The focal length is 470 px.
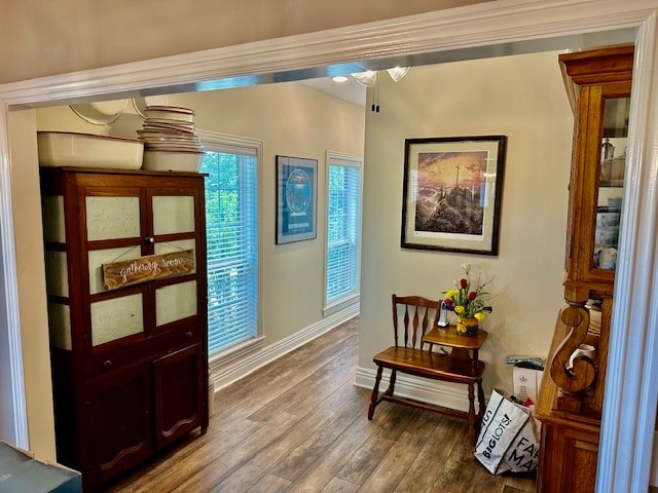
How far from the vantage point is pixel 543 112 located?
10.1 feet

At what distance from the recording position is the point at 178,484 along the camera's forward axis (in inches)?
103

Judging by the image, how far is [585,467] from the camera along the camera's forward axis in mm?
1514

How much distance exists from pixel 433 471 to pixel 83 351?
6.81 ft

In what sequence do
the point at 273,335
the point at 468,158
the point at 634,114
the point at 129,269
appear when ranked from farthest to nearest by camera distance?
the point at 273,335 → the point at 468,158 → the point at 129,269 → the point at 634,114

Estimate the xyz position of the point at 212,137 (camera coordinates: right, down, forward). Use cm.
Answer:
(-90, -84, 358)

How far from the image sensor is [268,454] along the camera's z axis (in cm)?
294

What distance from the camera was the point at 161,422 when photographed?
2.76 metres

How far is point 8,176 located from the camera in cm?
197

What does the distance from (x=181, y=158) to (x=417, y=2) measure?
6.44 feet

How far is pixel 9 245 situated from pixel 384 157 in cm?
253

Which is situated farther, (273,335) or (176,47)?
(273,335)

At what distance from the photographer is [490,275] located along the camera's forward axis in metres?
3.33

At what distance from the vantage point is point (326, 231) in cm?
535

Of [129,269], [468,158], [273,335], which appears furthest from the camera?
[273,335]

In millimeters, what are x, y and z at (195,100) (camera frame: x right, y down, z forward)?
(-978, -1076, 3416)

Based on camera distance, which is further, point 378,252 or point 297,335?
point 297,335

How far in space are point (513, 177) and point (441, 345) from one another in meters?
1.26

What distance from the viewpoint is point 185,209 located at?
2.81 metres

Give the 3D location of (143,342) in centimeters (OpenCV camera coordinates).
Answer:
(-104, 54, 261)

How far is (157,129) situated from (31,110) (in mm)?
767

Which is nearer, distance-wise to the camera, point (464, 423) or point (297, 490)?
point (297, 490)

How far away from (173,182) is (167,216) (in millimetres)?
200
